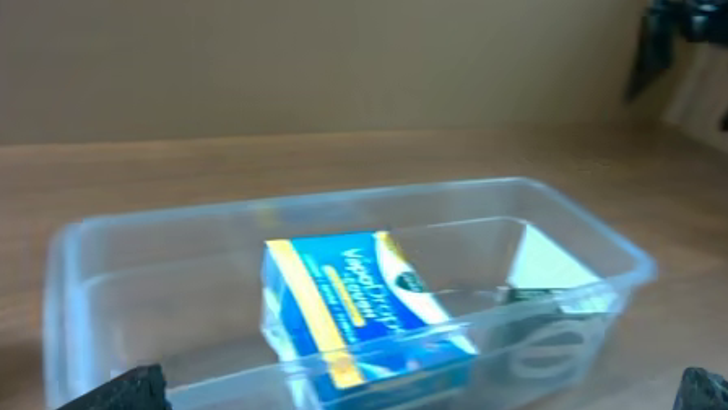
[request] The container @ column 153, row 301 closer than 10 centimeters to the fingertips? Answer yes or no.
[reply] No
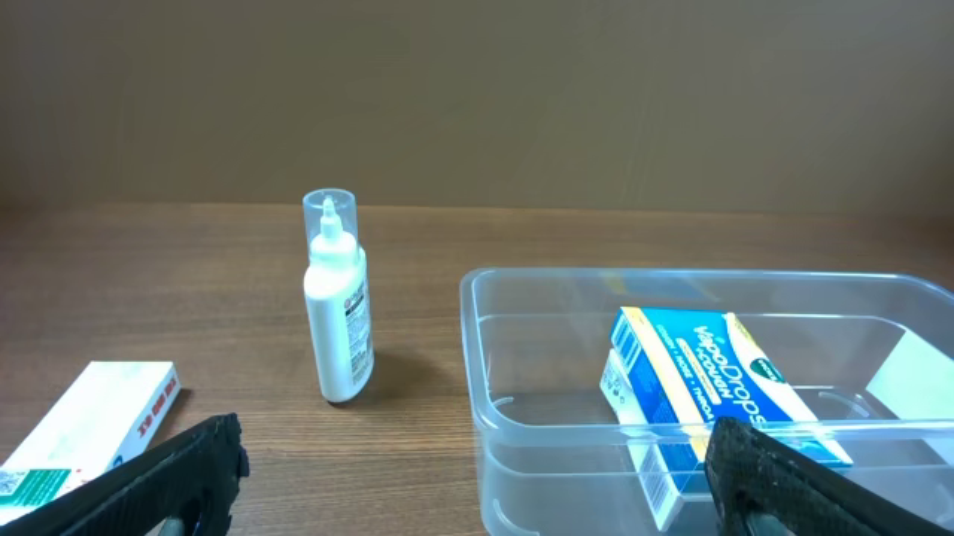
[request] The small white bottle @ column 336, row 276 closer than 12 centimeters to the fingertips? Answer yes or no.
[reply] No
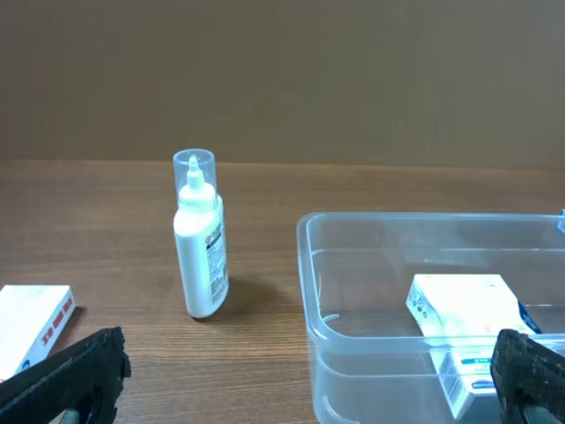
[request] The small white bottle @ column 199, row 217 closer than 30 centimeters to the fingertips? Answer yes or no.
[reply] Yes
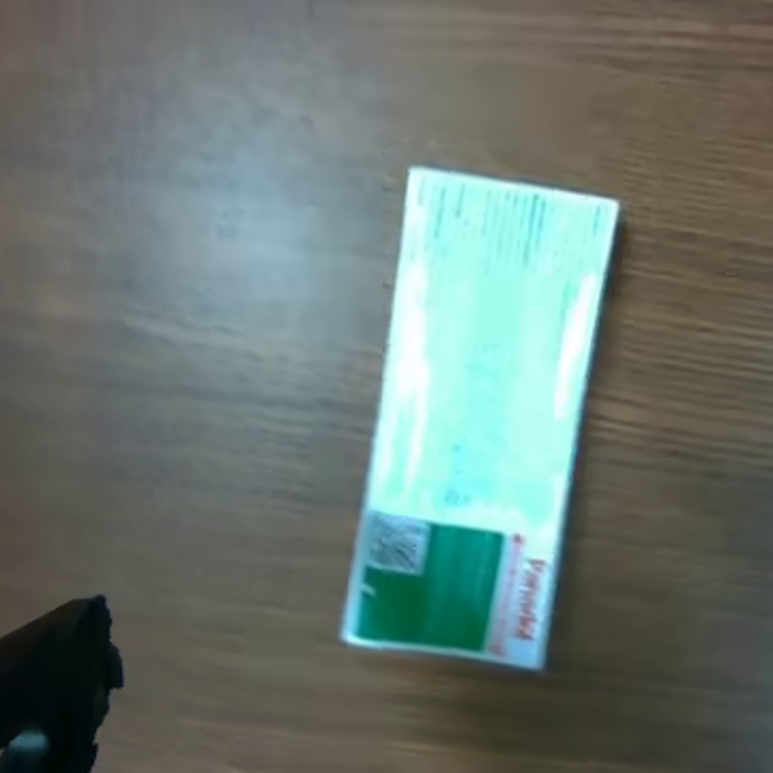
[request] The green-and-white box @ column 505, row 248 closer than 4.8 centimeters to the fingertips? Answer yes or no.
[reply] No
